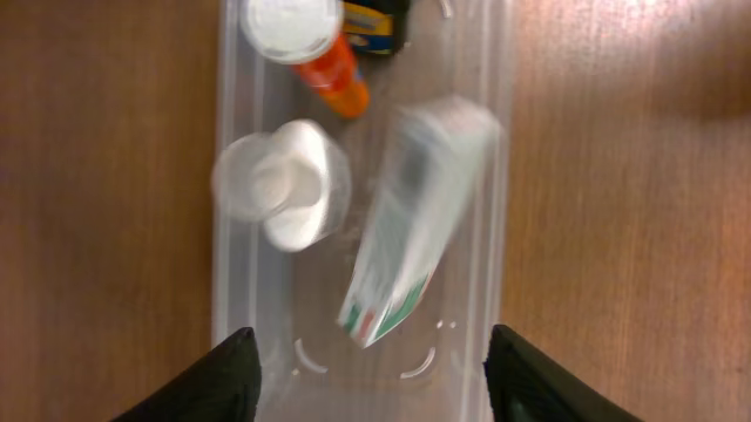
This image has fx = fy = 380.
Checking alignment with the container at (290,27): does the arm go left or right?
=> left
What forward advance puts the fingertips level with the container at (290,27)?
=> about 8.0 centimetres
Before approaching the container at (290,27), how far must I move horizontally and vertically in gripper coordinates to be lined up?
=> left 3.0 centimetres; up 7.2 centimetres
